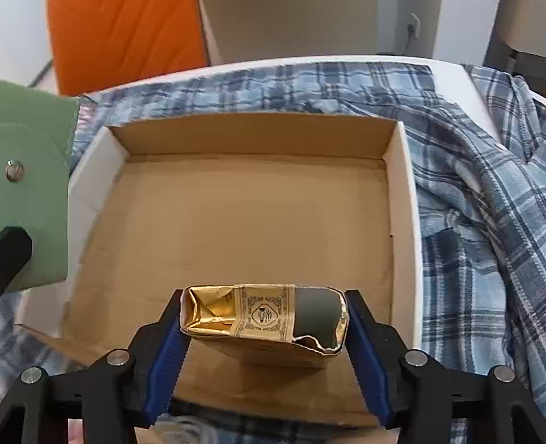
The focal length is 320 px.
Depth to point column 535, row 265, please. A rough figure will do. Say it as you would aloud. One hundred thirty-eight millimetres
camera to point column 33, row 58 distance pls
A rough figure will do. Say it as you would aloud. Two thousand three millimetres
Depth reading at point column 213, row 293? A rough figure will do. Say it as you would aloud. One hundred two millimetres
